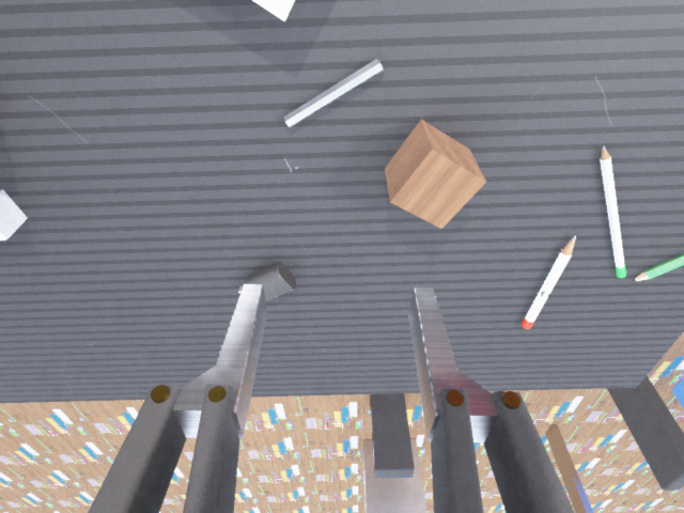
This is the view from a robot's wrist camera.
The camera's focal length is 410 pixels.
Q1. Tell me the distance from the viewpoint to the block near x=432, y=175.
A1. 26.3 cm

Q2. Tell me how far it is between the pencil near x=612, y=212 and pixel x=659, y=263.
A2. 9.8 cm

Q3. For the log: distance between the plug near x=273, y=280 and the block near x=432, y=175?
A3. 17.1 cm

Q4. Camera distance of pixel x=541, y=306?
A4. 40.2 cm

Q5. So how far away from us is pixel x=80, y=196 in this picture?
A5. 32.4 cm

Q6. Give me the difference in range between the pencil near x=612, y=212 and pixel x=331, y=9, the first being farther.
A6. 9.1 cm

